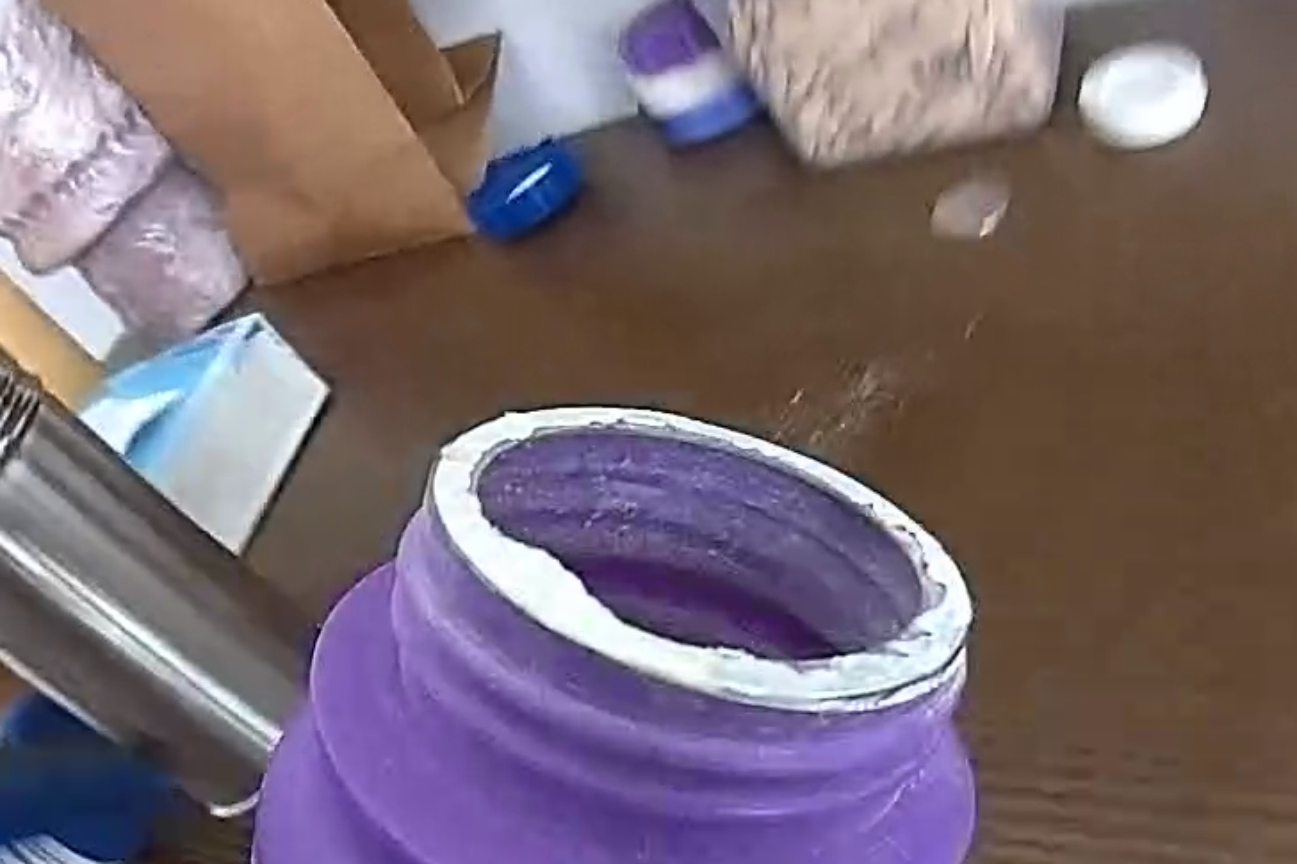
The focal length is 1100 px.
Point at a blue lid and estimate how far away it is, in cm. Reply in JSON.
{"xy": [524, 189], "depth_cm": 42.7}
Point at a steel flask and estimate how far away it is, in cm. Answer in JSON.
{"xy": [84, 586], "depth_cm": 23.9}
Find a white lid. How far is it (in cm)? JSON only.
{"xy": [1144, 91], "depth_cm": 26.6}
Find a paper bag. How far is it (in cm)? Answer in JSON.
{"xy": [262, 52], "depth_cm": 43.7}
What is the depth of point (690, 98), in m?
0.392
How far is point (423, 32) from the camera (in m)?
0.440
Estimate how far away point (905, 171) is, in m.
0.318
